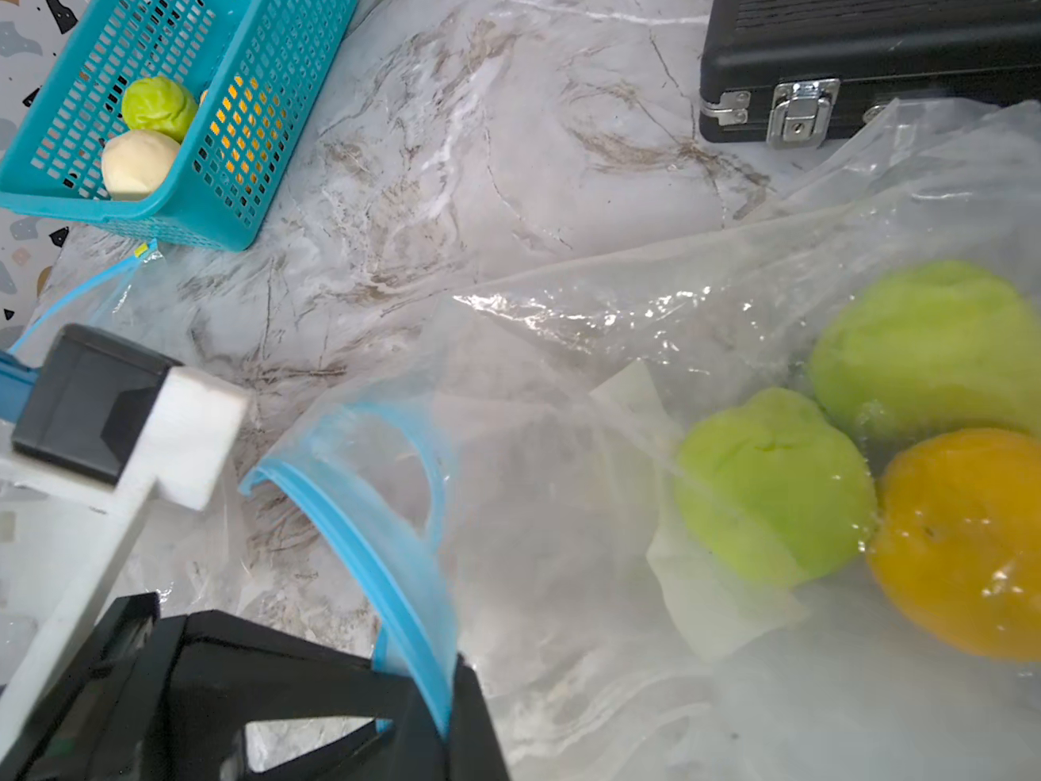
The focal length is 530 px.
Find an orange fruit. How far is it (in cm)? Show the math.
Pixel: (1010, 489)
Edge pixels: (985, 656), (1023, 434)
Apparent size = sqrt((1023 - 985)**2 + (656 - 434)**2) = 225 px
Real size ~ 8.3 cm
Distance = focal length * real size / apparent size = 530 * 8.3 / 225 = 19.6 cm
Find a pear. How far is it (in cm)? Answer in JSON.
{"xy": [936, 357], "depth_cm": 23.7}
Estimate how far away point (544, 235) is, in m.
0.36
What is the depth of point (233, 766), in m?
0.14
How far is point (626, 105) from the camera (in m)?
0.37
